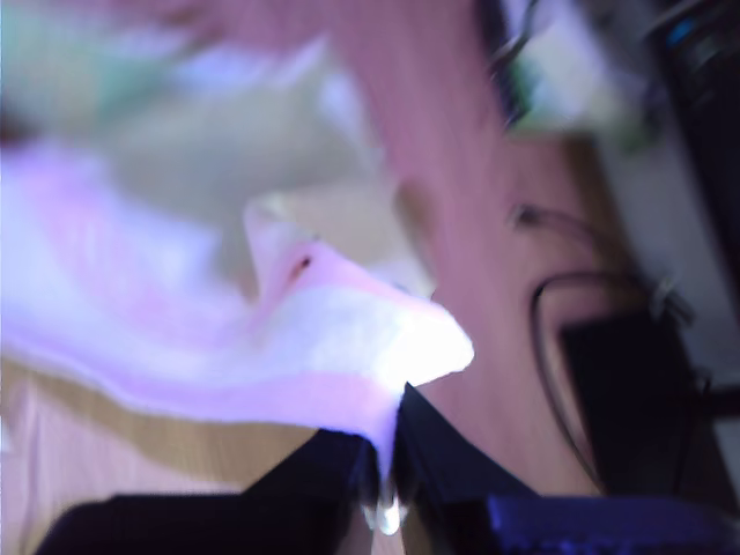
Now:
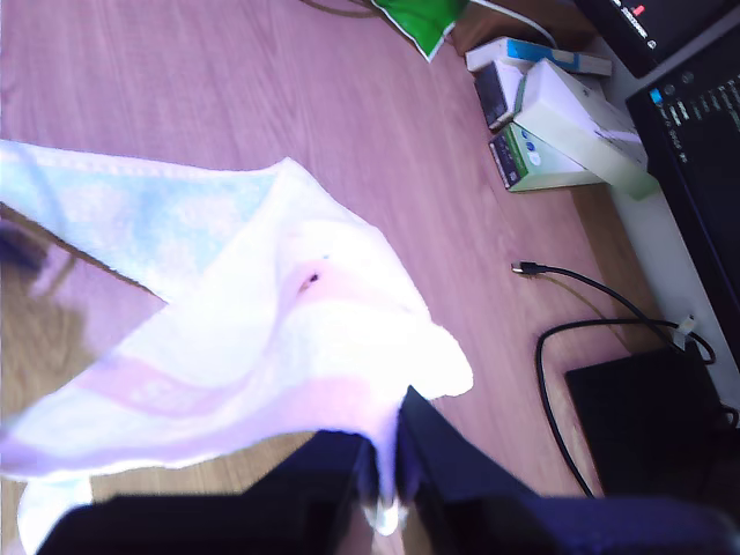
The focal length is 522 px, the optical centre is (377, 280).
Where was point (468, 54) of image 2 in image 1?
out of view
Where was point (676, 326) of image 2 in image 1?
[656, 284]
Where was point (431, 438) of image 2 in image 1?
on the gripper
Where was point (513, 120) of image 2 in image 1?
[521, 50]
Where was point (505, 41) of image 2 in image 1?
out of view
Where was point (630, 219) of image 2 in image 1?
[616, 174]
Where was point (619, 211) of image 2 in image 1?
[604, 165]
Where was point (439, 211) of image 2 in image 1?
[437, 144]
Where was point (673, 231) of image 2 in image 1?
[661, 188]
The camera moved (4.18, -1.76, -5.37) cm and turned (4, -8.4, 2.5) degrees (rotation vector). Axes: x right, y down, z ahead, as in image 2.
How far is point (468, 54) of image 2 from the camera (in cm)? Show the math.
Same point in image 1: out of view, so can't triangulate
Depth by eye ≈ 48.5 cm
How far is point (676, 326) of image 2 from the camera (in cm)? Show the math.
Same point in image 1: (656, 284)
Lens distortion: small
Corrected for the turn = (656, 284) rotated by (-4, 8.4, -2.5) degrees = (765, 308)
Parallax in x = 765 − 676 = 89 px
Pixels from centre = 765 − 377 = 388 px
Depth = (focal length × move right − pixels from centre × move ahead) ÷ parallax = (522 × 4.18 − 388 × (-5.37)) ÷ 89 = (2181.96 − (-2083.56)) ÷ 89 = 4265.52 ÷ 89 = 47.9 cm
